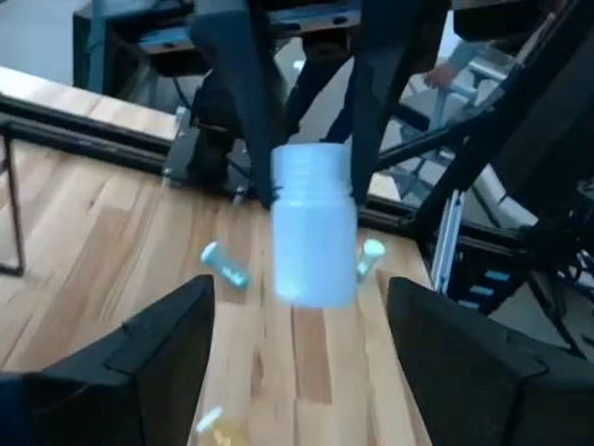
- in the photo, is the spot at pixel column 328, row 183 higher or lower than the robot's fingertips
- higher
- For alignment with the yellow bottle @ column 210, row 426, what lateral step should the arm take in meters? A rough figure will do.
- left by 0.06 m
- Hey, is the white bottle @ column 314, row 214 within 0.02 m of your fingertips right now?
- no
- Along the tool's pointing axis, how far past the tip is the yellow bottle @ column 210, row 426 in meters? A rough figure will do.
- 0.17 m
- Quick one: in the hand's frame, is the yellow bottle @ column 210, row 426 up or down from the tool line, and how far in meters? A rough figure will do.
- down by 0.22 m
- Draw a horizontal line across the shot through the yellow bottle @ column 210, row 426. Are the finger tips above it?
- yes
